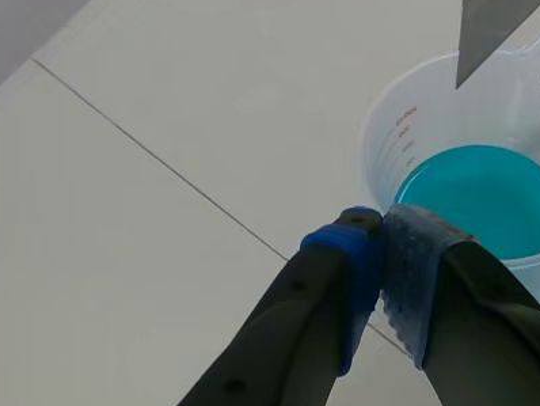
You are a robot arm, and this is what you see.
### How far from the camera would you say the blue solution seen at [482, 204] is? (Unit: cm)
About 24.6 cm.

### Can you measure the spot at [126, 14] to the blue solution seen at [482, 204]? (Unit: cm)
About 30.2 cm.

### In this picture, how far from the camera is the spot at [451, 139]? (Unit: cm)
About 24.7 cm.

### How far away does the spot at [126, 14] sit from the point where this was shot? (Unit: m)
About 0.414 m.

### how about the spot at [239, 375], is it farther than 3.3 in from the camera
Nope.

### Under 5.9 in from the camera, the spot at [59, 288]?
Nope.

